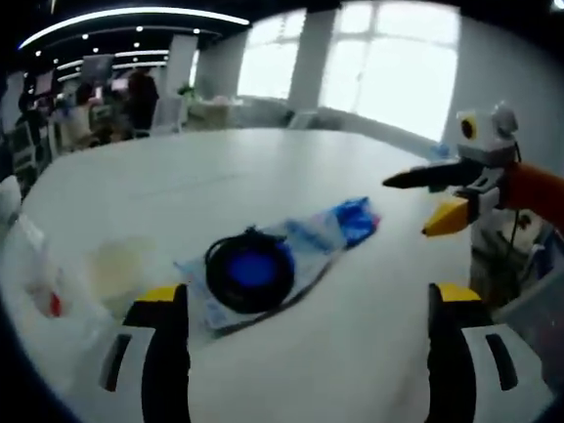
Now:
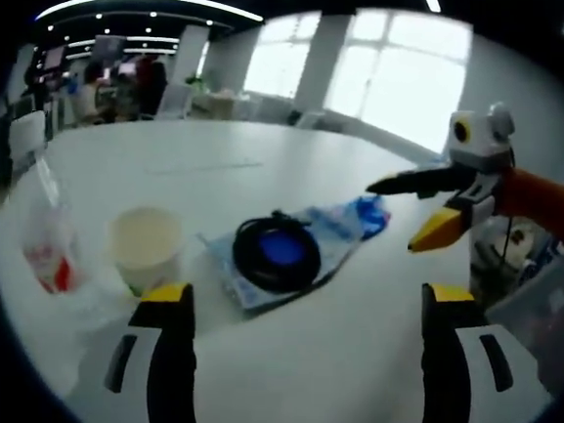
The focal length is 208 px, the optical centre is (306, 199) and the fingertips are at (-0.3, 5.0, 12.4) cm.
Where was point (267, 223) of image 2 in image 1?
[239, 241]
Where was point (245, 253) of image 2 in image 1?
[216, 275]
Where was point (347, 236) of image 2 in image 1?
[326, 248]
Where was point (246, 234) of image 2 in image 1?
[218, 255]
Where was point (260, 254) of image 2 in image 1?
[230, 274]
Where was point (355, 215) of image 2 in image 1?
[336, 223]
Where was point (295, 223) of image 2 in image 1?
[268, 239]
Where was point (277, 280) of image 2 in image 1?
[244, 302]
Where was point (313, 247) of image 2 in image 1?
[286, 264]
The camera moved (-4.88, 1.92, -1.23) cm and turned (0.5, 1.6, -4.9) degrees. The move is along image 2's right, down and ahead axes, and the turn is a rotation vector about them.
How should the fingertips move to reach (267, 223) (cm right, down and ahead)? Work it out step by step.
Match in image 1: (239, 241)
Lens distortion: too large to triangulate
Depth by eye ≈ 27.7 cm
Right of the camera = (x - centre x) * depth / focal length = (267 - 306) * 27.7 / 208 = -5.2 cm
Down from the camera = (y - centre y) * depth / focal length = (223 - 199) * 27.7 / 208 = 3.2 cm
From the fingertips = (right, down, depth) - fingertips = (-5.2, 3.2, 27.7) - (-0.3, 5.0, 12.4) = (-4.9, -1.8, 15.3) cm
Would the fingertips close on that exact spot? no
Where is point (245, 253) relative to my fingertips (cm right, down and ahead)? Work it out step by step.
Match in image 1: (216, 275)
Lens distortion: too large to triangulate
Depth by eye ≈ 22.3 cm
Right of the camera ≈ -6.9 cm
Down from the camera ≈ 6.2 cm
From the fingertips = (right, down, depth) - fingertips = (-6.9, 6.2, 22.3) - (-0.3, 5.0, 12.4) = (-6.6, 1.2, 9.9) cm
Would the fingertips close on that exact spot? no
